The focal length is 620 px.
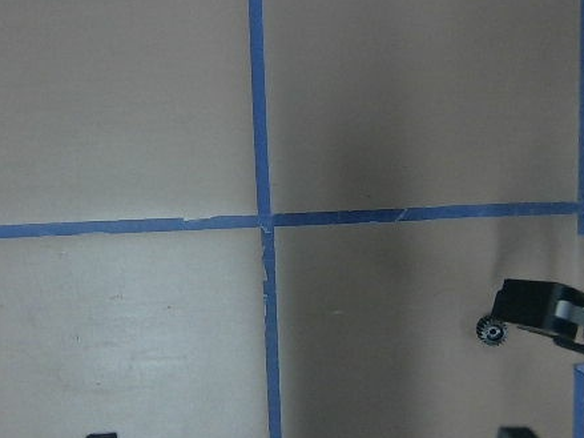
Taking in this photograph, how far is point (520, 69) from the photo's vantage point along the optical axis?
473mm

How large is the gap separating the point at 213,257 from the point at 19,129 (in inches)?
6.96

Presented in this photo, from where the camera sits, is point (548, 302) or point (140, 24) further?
point (140, 24)

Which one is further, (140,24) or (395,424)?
(395,424)

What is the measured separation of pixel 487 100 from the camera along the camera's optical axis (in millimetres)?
474

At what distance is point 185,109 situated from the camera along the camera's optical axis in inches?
18.24

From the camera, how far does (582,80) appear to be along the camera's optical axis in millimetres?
476

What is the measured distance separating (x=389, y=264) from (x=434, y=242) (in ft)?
0.125

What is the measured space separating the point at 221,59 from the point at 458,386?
1.030 feet

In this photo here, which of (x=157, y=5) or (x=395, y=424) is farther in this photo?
(x=395, y=424)

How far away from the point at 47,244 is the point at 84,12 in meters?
0.178

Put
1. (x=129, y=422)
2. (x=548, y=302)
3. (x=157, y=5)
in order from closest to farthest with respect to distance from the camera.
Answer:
1. (x=548, y=302)
2. (x=157, y=5)
3. (x=129, y=422)

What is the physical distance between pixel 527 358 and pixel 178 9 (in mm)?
379

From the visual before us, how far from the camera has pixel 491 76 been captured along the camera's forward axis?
18.60 inches

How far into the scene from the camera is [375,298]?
485mm

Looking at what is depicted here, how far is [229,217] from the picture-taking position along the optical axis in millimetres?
473

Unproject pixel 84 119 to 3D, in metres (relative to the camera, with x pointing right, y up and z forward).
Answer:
(-0.157, 0.076, 0.460)

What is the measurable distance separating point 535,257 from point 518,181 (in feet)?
0.199

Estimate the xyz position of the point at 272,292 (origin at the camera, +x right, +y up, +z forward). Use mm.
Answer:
(-16, -57, 480)

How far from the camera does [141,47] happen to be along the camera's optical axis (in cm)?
45.7

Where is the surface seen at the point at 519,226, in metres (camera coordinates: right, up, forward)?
(0.174, -0.006, 0.485)

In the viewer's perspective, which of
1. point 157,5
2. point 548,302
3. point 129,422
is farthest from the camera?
point 129,422

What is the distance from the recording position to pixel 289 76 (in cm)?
46.5
